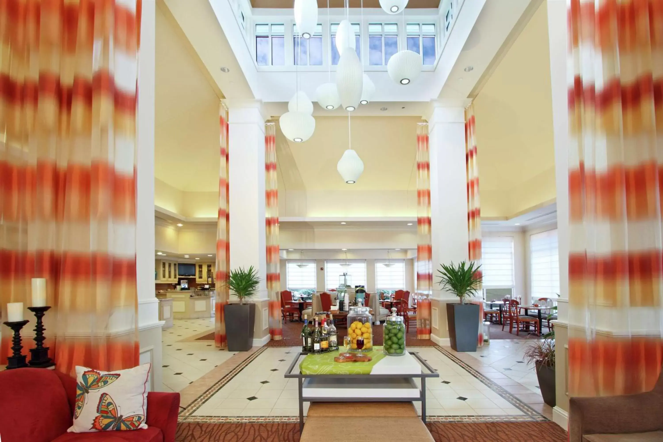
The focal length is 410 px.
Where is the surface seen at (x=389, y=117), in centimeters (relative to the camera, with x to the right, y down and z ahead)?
(148, -267, 1046)

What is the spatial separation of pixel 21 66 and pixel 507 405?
5.31m

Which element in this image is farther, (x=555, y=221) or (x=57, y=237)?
(x=555, y=221)

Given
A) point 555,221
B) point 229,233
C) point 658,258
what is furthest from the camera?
point 555,221

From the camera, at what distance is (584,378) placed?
2898 millimetres

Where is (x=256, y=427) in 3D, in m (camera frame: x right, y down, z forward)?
(-0.69, 1.88, 3.71)

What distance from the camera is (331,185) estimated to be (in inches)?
508

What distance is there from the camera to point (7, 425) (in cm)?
214

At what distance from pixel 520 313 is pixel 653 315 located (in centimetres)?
1067

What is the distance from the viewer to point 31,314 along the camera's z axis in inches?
120

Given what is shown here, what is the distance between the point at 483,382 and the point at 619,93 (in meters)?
3.64

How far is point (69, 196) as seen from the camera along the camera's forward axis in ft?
9.77

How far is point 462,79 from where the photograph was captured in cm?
722

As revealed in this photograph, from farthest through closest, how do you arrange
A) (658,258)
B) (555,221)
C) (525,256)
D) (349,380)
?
(525,256)
(555,221)
(349,380)
(658,258)

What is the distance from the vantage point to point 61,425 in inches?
95.3

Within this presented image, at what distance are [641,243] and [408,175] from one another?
9.83 meters

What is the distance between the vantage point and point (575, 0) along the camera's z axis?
3176mm

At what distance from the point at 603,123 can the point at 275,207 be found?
657cm

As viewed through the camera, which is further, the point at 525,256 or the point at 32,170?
the point at 525,256

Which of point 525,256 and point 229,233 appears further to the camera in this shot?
point 525,256

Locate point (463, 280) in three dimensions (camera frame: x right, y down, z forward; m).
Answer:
(2.23, 1.01, 6.89)

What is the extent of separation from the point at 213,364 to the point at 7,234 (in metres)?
3.96

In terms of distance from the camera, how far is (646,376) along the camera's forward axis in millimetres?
2770
